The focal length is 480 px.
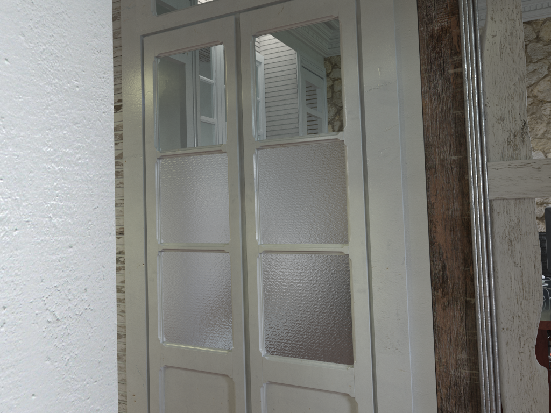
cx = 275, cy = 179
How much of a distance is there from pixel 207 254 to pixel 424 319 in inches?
35.4

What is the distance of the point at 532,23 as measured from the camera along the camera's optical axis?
4.04m

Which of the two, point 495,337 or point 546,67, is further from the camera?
point 546,67

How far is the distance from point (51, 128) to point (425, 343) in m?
1.54

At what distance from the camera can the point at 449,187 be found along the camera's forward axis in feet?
5.16

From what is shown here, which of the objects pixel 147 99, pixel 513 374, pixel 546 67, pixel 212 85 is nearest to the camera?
pixel 513 374

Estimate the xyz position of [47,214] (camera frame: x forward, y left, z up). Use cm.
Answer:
(31, 15, -2)

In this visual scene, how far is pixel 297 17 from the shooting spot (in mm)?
1832

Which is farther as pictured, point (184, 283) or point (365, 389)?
point (184, 283)

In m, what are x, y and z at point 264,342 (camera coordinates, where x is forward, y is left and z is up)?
(1.87, 0.04, -0.64)

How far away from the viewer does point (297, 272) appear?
71.3 inches

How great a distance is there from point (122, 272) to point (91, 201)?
199cm

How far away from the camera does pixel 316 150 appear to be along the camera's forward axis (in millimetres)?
1794

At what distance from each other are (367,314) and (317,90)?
33.0 inches

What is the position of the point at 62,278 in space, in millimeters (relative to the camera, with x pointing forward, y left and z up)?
(323, 144, -67)

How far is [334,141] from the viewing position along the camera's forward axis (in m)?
1.76

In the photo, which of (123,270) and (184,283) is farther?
(123,270)

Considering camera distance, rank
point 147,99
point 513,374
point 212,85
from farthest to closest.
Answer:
point 147,99
point 212,85
point 513,374

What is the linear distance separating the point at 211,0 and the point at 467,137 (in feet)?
3.95

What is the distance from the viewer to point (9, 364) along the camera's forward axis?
287 mm

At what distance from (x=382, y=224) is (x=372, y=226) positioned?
0.03 metres

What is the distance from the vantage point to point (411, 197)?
5.34 feet

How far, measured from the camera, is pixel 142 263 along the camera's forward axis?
2.15 m
